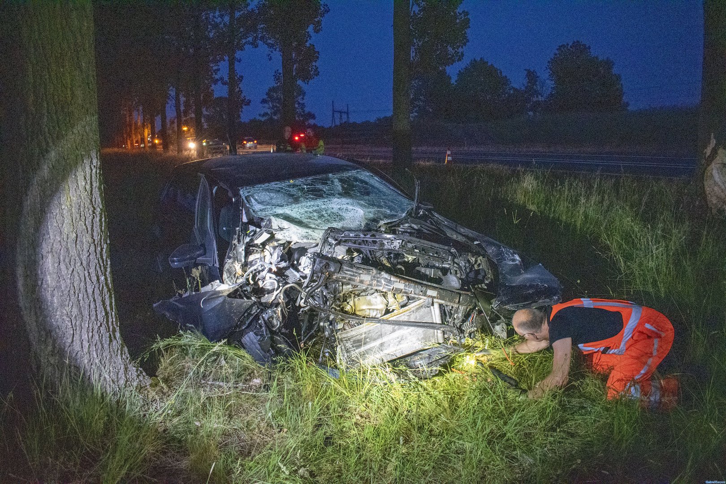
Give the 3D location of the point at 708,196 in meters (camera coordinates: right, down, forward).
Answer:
(4.50, -0.59, 6.48)

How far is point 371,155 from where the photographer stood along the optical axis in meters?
24.2

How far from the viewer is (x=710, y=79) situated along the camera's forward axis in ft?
21.9

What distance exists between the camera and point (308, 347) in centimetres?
339

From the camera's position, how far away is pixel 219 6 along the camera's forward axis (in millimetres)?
21016

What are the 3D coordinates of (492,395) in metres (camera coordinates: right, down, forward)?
(0.77, 0.92, 2.97)

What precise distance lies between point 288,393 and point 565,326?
5.63 ft

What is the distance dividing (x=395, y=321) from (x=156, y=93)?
27.6m

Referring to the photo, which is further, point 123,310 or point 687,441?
point 123,310

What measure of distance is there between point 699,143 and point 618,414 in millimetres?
5649

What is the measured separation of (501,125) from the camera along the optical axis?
3647 centimetres

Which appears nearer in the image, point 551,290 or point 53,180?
point 53,180

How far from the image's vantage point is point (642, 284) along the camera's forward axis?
15.4 feet

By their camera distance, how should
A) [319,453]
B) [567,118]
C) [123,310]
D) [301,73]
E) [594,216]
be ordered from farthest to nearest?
[567,118] → [301,73] → [594,216] → [123,310] → [319,453]

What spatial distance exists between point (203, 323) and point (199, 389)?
2.03 ft

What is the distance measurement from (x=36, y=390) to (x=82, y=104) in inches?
62.6

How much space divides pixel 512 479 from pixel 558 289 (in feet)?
5.38

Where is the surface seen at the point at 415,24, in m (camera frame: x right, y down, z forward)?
(1.53, -6.29, 14.42)

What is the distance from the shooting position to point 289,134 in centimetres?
1644

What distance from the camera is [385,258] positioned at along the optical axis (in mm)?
3488

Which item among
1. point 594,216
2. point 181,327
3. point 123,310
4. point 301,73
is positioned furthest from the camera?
point 301,73

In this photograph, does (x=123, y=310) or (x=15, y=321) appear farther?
(x=123, y=310)

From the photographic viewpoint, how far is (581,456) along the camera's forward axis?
8.59 ft
